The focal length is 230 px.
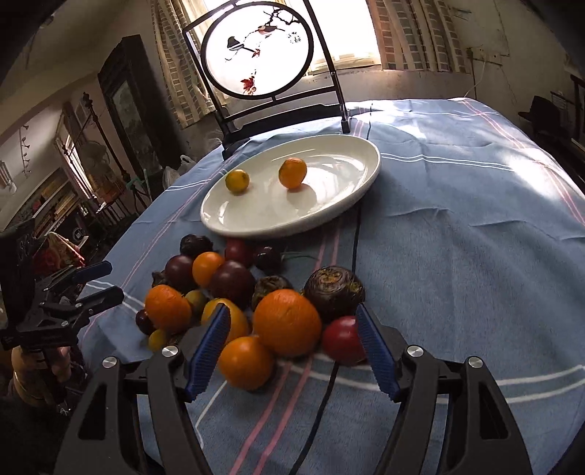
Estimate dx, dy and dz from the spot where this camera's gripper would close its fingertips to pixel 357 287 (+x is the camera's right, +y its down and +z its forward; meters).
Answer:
(0.042, -0.010, 0.020)

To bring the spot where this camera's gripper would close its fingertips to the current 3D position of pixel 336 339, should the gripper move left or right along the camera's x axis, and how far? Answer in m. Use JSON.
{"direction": "right", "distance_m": 0.023}

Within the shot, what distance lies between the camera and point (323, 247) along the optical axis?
21.3 centimetres

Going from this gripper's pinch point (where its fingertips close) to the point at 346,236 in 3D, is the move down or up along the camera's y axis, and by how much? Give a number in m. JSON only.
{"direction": "up", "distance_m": 0.049}

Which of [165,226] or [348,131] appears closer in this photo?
[165,226]

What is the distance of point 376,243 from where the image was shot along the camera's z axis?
19.2 centimetres

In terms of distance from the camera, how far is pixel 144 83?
102.9 cm

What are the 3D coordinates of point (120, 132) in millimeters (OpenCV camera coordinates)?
(-1523, -1023, 1331)

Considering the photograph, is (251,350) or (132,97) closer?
(251,350)

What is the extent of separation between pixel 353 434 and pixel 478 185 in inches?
11.09

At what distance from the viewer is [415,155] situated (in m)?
0.29

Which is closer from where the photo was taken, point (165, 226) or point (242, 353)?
point (242, 353)

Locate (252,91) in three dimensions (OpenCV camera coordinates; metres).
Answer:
(-0.110, -0.421, 0.487)

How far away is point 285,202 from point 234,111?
4.349ft

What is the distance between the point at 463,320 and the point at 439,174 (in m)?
0.20

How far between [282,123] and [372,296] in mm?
540

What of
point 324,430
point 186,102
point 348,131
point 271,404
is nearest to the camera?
point 324,430

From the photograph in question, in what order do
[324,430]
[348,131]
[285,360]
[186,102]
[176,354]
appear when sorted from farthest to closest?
[186,102]
[348,131]
[285,360]
[324,430]
[176,354]

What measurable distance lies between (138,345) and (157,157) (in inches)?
67.33

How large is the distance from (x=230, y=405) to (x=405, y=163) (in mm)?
345

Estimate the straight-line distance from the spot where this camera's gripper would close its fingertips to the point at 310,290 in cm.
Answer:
3.0

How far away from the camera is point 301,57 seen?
40.5 centimetres

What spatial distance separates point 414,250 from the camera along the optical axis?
0.17 metres

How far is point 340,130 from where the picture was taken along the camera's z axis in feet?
1.56

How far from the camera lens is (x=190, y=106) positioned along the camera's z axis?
3.415ft

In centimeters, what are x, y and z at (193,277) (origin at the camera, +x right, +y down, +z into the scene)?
(-10.5, 3.0, 21.7)

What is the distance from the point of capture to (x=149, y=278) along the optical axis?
0.904 ft
